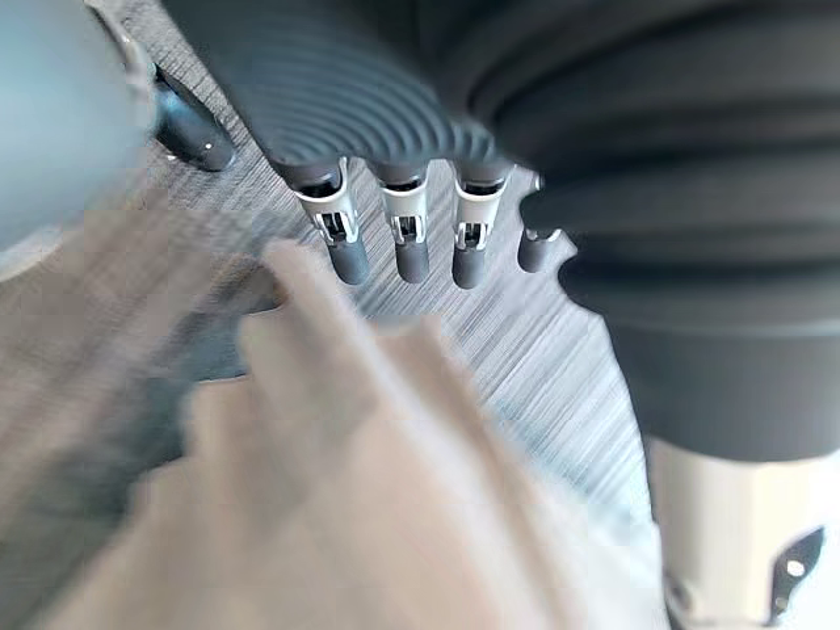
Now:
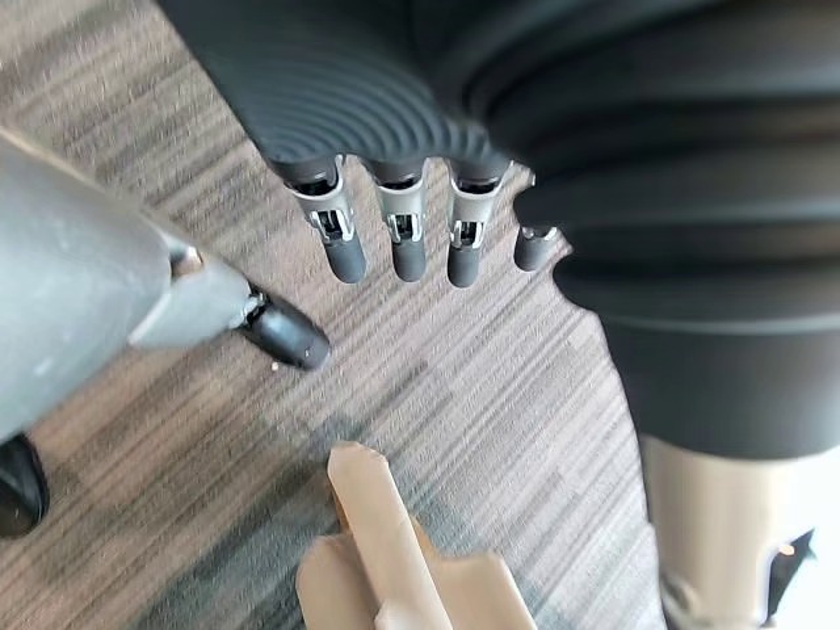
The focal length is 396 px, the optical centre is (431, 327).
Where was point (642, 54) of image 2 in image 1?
on the gripper
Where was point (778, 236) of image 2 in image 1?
on the gripper
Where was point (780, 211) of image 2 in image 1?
on the gripper
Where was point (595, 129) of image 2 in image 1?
on the gripper
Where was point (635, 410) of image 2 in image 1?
on the gripper
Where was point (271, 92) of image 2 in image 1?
on the gripper
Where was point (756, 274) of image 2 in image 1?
on the gripper
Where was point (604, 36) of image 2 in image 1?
on the gripper
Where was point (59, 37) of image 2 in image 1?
out of view
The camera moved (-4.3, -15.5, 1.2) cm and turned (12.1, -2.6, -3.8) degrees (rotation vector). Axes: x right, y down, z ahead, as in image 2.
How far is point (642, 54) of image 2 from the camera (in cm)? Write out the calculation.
Match in image 1: it moves with the camera, so can't triangulate
Estimated depth ≈ 4.7 cm
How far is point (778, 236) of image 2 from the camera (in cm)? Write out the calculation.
Match in image 1: it moves with the camera, so can't triangulate
Estimated depth ≈ 4.9 cm
